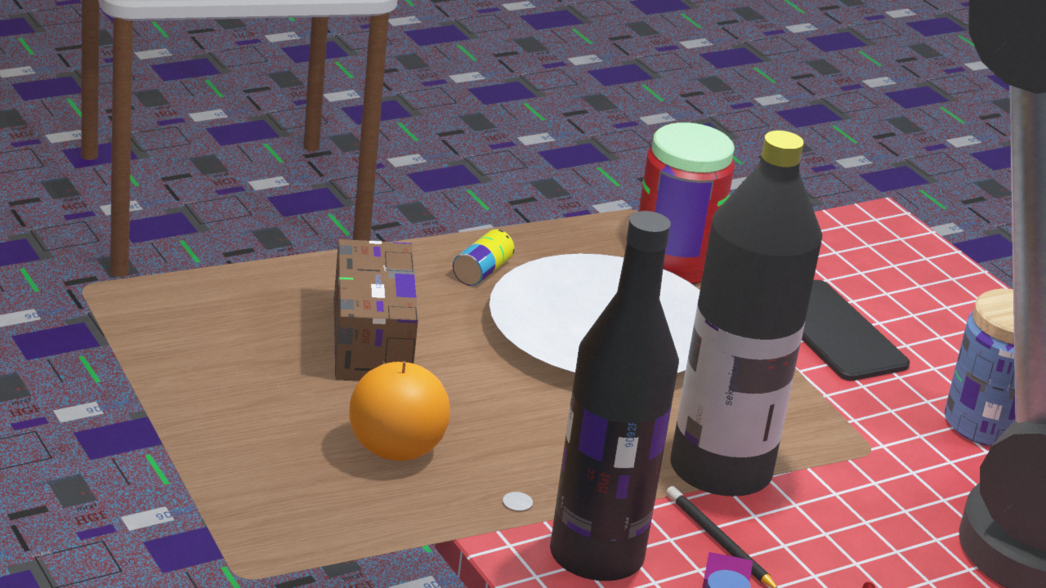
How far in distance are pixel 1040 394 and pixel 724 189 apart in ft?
1.498

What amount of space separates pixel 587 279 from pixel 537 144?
5.999 feet

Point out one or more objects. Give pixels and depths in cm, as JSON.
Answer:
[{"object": "jar", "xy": [687, 190], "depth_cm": 203.2}, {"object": "bottle", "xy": [618, 419], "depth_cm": 161.3}]

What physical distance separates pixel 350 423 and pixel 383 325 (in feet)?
0.298

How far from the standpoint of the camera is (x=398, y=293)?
6.220 feet

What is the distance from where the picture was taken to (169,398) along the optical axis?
183.9cm

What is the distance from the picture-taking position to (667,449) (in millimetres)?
1854

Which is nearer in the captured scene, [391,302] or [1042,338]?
[1042,338]

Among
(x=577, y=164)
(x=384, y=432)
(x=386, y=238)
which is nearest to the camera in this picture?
(x=384, y=432)

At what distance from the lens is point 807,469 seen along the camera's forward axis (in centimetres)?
185.2

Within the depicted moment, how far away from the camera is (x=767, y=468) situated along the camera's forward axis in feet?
5.936

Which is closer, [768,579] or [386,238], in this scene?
[768,579]

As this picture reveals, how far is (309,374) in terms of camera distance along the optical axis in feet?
6.209

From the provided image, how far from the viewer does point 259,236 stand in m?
3.493

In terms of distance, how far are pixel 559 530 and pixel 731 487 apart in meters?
0.182

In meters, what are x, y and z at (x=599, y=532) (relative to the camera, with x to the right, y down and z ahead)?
(0.059, 0.183, 1.667)

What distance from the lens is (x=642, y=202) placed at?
2.074 metres

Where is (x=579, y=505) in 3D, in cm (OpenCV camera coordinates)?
(4.3, 16.2, 166.3)
